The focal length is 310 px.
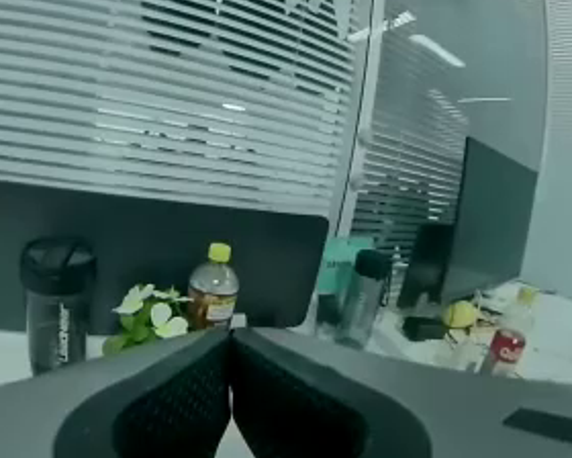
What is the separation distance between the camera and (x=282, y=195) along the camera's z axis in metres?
0.599

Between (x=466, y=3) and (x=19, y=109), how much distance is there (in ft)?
3.895

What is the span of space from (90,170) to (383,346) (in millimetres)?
653

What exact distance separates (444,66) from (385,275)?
60.6 centimetres

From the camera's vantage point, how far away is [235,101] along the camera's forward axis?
19.87 inches

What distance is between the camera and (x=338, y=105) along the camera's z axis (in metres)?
0.614

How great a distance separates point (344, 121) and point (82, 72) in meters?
0.506

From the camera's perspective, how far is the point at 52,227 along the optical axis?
0.343m

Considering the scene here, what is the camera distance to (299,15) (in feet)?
1.712

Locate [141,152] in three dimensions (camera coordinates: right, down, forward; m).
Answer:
(-0.227, -0.119, 0.440)

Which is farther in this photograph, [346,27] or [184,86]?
[346,27]

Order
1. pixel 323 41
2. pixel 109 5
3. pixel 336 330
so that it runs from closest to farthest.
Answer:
pixel 109 5, pixel 323 41, pixel 336 330

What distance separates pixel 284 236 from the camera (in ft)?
1.804

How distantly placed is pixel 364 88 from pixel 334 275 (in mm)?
386

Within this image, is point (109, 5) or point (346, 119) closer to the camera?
point (109, 5)

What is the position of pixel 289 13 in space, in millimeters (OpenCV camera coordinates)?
(21, -412, 511)

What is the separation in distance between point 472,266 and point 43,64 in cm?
97.5

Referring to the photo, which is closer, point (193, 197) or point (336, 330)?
point (193, 197)

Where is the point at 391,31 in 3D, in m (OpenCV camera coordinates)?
(0.261, -0.443, 0.625)

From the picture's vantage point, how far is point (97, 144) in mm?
399

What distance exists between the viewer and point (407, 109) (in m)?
0.712

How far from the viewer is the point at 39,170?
14.13 inches

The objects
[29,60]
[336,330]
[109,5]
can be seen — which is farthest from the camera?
[336,330]
